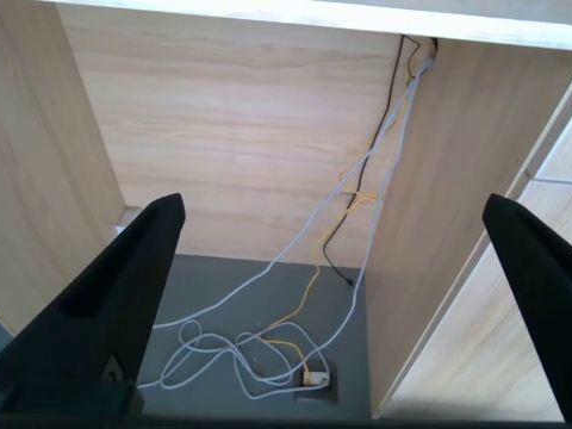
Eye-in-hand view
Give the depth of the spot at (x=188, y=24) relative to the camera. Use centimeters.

Close to 81.3cm.

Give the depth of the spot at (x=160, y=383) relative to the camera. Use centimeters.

Close to 103.6cm.

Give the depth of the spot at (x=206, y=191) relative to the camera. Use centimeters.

Close to 109.5cm.

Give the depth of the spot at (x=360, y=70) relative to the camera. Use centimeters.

Close to 82.7cm.

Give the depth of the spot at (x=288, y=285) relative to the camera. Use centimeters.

Close to 121.0cm.

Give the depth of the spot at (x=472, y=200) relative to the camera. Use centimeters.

Close to 54.1cm.

